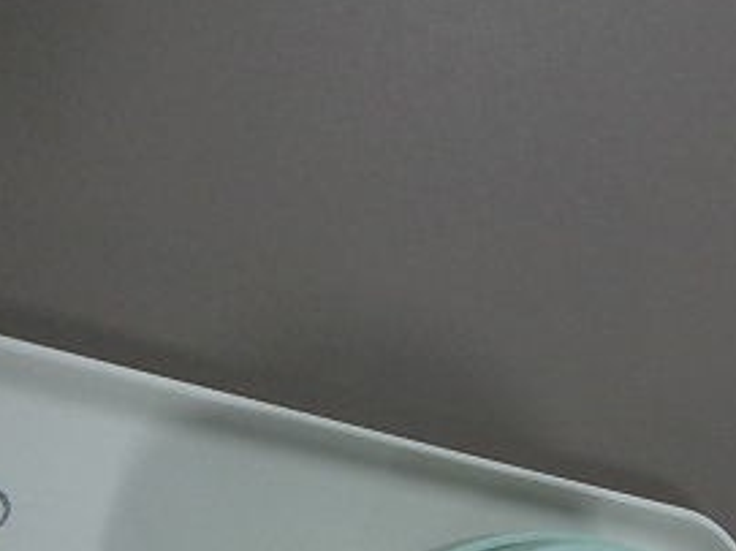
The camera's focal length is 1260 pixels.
Question: How far off is point (628, 378) from point (120, 533)? Give it in inches.
Answer: 6.0

Question: please estimate depth for point (161, 261)
Give it in inches.
Answer: 13.0

Question: How far away does point (357, 329) sit from the point where this was shot? Give it in inches.
Answer: 13.7

Question: Of point (628, 378) and point (120, 533), which is a longer way from the camera?
Answer: point (628, 378)

